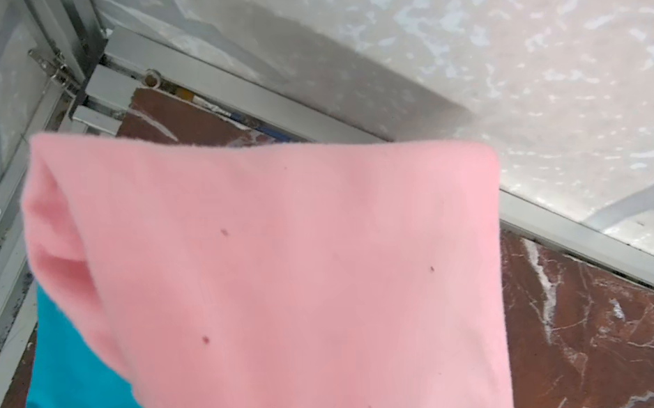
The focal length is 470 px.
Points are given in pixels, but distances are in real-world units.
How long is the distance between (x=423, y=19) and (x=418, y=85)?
0.05 meters

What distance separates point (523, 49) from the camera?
9.80 inches

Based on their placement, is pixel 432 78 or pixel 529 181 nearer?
pixel 432 78

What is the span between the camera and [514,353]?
0.30 metres

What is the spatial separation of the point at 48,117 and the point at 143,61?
0.262ft

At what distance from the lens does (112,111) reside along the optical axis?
1.057 ft

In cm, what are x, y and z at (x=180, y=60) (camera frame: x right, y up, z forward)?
(-10.2, 9.0, 33.7)

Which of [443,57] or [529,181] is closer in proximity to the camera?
[443,57]

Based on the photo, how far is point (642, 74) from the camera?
0.24 m

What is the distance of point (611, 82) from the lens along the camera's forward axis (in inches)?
9.83

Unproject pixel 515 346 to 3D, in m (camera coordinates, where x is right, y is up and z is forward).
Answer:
(0.124, -0.089, 0.304)

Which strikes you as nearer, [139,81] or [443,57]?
[443,57]

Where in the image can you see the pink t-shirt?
(294, 330)

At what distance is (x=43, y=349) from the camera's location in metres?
0.23

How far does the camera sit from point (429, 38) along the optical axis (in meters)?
0.26

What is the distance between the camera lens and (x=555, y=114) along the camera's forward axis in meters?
0.28

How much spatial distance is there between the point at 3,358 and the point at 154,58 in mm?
203

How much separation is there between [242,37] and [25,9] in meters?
0.13
